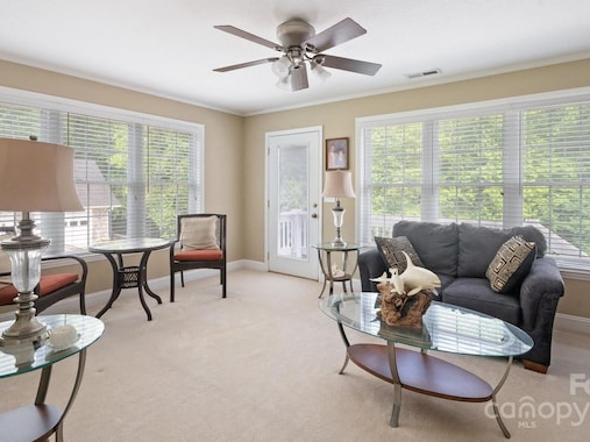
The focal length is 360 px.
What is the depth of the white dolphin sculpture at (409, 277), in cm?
202.3
